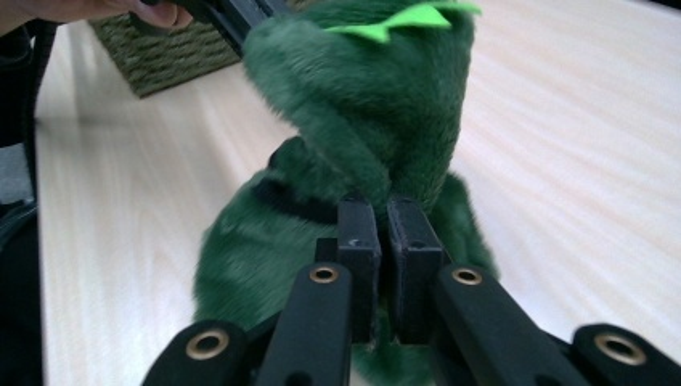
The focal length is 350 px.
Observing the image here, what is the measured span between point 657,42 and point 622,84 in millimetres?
83

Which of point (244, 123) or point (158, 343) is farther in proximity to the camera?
point (244, 123)

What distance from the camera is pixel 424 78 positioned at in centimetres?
9.1

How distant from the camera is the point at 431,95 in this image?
0.092m

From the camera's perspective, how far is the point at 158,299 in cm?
20.5

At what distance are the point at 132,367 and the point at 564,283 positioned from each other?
236 mm

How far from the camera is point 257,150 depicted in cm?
27.9

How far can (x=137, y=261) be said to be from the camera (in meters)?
0.224

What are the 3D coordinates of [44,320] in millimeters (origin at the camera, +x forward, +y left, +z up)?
(204, 174, -75)

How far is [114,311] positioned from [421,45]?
8.62 inches

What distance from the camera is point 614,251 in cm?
19.9

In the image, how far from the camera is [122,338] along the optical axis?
193 millimetres

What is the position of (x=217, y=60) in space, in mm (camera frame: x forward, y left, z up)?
(356, 125, 135)

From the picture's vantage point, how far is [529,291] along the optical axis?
18.9 centimetres

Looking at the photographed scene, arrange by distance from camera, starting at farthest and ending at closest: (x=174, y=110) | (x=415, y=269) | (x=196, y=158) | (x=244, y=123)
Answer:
(x=174, y=110) → (x=244, y=123) → (x=196, y=158) → (x=415, y=269)

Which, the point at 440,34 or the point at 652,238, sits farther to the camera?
the point at 652,238

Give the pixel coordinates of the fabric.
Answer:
(384, 217)

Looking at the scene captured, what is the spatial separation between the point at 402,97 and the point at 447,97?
15mm
